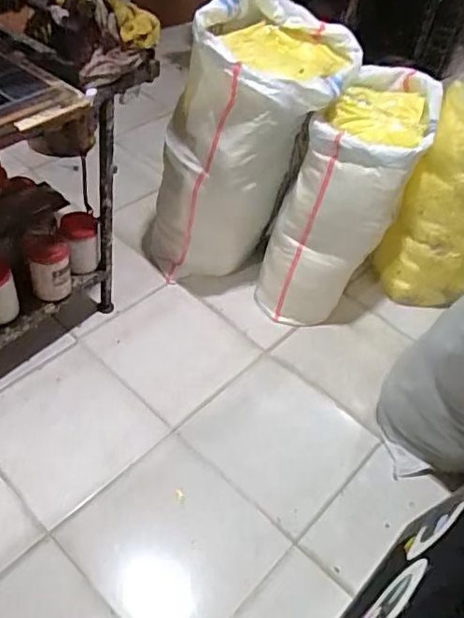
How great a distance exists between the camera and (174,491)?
52.94 inches

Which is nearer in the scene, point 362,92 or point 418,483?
point 418,483

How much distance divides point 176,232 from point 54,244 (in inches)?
17.65

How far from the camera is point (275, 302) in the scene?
1.815 meters

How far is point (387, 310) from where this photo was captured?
1942mm

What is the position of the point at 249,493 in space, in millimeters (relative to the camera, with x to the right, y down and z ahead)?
(41, 462, 1411)

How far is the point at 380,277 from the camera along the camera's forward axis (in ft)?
6.549

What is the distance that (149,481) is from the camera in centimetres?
136.0

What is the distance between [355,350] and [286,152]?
0.660 meters

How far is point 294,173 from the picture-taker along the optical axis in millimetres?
1660

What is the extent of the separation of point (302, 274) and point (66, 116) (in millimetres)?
862

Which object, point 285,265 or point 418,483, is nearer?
point 418,483

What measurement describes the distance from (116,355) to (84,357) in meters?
0.094

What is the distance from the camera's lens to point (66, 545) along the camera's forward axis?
1216mm

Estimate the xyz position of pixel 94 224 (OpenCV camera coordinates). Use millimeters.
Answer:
(-395, -243, 1577)

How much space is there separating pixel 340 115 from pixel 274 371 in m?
0.751

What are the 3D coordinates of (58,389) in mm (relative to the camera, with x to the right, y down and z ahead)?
(-480, 223, 1502)

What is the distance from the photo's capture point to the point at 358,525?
4.615 ft

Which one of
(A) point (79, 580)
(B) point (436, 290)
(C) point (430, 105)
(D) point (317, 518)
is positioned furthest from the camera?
(B) point (436, 290)

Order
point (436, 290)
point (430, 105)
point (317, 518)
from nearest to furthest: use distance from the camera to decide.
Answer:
point (317, 518) < point (430, 105) < point (436, 290)

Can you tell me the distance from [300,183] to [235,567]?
100.5cm

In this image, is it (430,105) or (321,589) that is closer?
(321,589)

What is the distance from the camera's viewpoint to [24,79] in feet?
3.665
